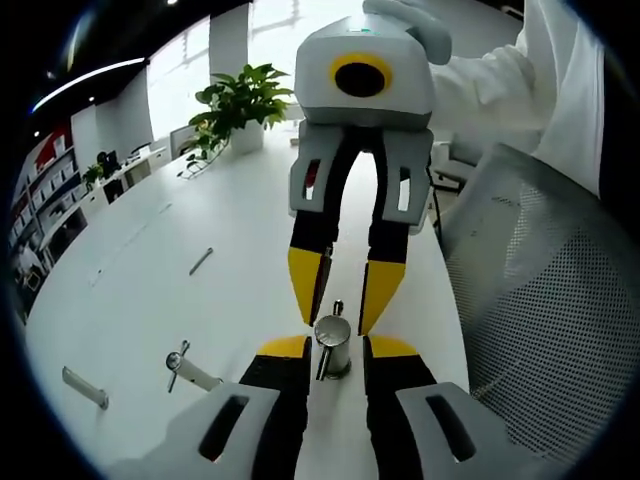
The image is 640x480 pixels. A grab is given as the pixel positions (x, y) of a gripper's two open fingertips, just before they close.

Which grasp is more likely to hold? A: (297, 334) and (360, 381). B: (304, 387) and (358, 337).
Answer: B

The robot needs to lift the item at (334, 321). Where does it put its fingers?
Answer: [[310, 340], [355, 365]]

